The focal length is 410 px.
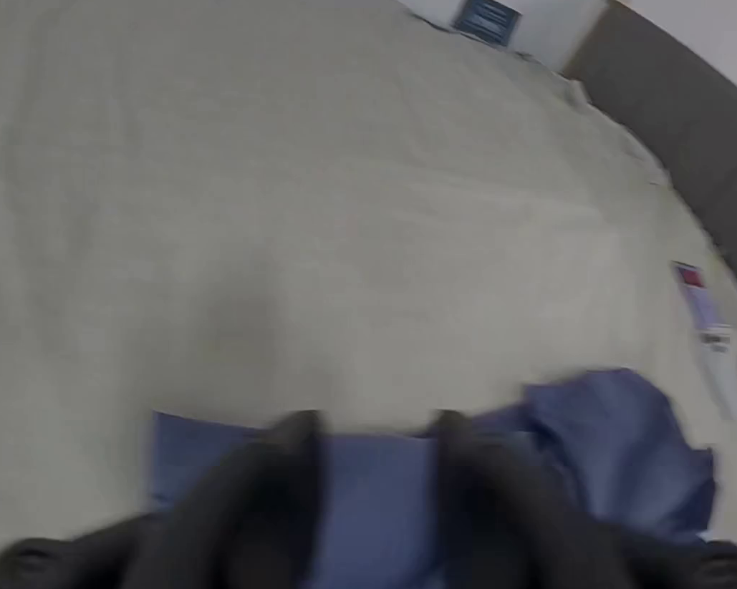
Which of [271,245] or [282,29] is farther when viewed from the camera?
[282,29]

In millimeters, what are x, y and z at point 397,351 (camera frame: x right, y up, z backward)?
(21, -42, -295)

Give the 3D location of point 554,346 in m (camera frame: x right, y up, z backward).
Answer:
(0.173, -0.053, -0.355)

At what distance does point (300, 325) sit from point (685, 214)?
2.505 feet

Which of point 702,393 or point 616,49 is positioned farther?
point 616,49

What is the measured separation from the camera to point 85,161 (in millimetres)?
266

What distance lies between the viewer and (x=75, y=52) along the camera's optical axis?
1.043 ft

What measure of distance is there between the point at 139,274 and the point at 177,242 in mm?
38

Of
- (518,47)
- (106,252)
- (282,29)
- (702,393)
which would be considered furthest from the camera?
(518,47)

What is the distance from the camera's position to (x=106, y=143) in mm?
283

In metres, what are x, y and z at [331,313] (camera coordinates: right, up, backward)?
(-0.027, -0.014, -0.291)

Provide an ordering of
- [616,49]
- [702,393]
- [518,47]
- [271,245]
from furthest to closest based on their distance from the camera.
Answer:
[518,47] > [616,49] > [702,393] > [271,245]

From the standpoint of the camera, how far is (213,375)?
0.24 metres

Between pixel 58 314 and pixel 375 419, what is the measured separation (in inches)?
8.46

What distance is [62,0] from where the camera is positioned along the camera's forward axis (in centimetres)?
36.2

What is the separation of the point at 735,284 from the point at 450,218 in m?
0.59

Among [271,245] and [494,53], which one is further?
[494,53]

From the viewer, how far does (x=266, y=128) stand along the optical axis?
36.9 cm

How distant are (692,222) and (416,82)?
59.3cm

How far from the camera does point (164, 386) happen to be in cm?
22.0

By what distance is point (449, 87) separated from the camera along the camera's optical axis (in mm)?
592

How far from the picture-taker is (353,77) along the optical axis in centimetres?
49.4

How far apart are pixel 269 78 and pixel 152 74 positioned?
13.8cm
